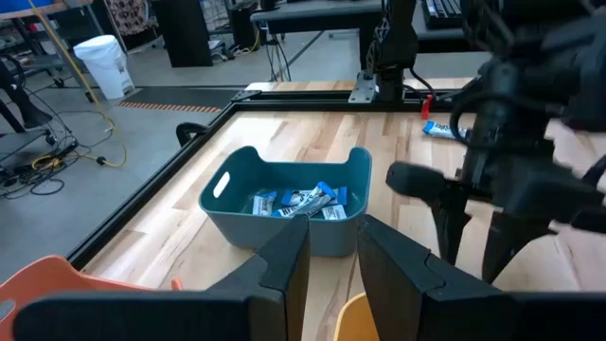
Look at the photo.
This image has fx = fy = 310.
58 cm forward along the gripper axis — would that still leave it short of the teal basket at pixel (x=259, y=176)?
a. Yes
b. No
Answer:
b
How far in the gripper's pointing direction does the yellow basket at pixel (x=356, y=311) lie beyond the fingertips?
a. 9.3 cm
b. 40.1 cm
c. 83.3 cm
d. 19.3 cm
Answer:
a
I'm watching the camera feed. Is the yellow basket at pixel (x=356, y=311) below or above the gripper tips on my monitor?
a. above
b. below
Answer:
b
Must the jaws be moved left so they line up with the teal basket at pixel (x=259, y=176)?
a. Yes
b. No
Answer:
a
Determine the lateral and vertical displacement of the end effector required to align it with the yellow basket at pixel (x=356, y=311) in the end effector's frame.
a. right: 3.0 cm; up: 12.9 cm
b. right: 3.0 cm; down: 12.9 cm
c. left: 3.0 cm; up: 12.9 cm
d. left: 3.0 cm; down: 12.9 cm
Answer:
b
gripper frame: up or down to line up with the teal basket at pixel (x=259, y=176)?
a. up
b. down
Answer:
b
